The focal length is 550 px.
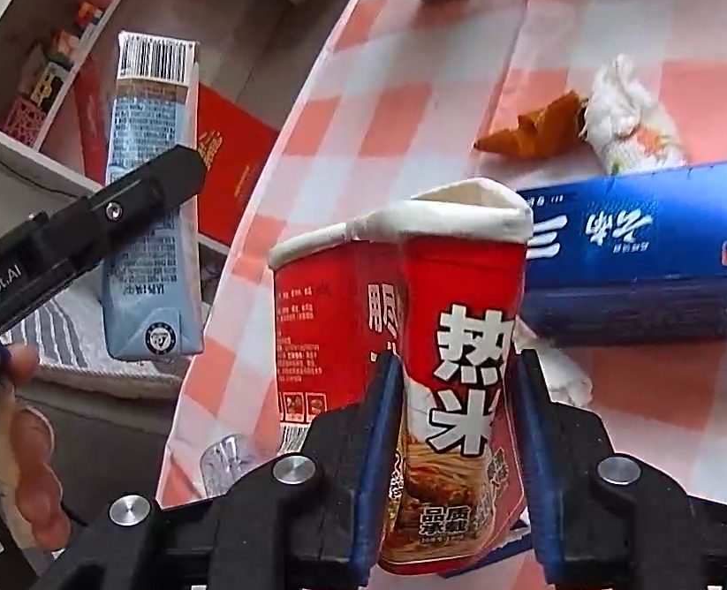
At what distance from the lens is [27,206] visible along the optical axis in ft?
3.41

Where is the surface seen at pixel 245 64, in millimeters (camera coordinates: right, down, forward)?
(-349, -624, 1398)

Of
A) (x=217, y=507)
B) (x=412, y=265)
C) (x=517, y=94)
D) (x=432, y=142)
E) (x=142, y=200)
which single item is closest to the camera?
(x=217, y=507)

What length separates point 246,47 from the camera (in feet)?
4.56

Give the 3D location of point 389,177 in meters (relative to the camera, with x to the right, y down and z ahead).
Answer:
(0.016, -0.077, 0.351)

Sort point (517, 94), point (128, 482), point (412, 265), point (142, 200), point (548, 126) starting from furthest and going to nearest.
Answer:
point (128, 482) → point (517, 94) → point (548, 126) → point (142, 200) → point (412, 265)

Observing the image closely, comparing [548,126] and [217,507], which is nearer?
[217,507]

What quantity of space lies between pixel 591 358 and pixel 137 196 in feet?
0.60

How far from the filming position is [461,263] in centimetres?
9.8

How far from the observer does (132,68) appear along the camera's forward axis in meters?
0.17

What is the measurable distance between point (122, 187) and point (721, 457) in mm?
226

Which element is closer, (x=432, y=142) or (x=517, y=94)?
(x=517, y=94)

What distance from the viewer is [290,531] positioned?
0.07m

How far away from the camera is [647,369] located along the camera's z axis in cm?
19.3

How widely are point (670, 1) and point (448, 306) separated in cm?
24.6

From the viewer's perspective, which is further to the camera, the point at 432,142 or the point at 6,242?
the point at 432,142

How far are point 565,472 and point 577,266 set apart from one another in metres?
0.11

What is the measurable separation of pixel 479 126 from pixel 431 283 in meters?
0.23

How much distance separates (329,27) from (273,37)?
319mm

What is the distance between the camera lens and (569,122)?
0.772 feet

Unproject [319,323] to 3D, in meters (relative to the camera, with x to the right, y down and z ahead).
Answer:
(-0.014, 0.009, 0.168)

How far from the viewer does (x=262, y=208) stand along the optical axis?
18.39 inches

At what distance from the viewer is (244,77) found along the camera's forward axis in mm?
1404
